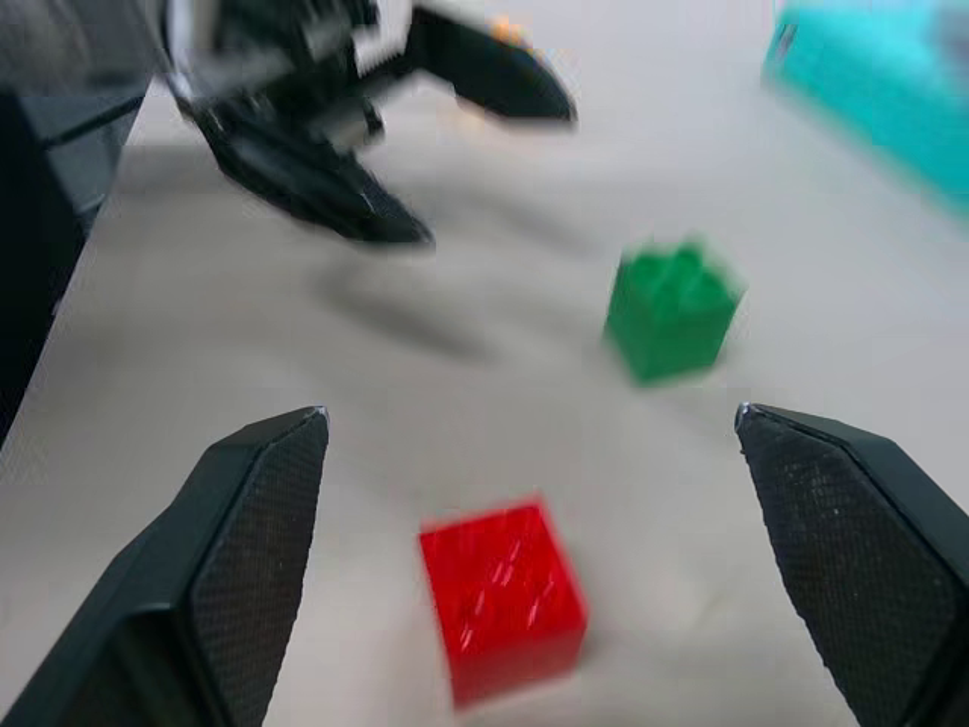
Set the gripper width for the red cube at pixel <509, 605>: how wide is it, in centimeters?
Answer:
about 3.0 cm
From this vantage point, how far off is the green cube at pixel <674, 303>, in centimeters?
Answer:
about 18.9 cm
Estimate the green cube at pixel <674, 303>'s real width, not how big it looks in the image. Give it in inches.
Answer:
about 1.9 in
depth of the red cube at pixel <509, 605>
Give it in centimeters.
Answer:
about 12.2 cm
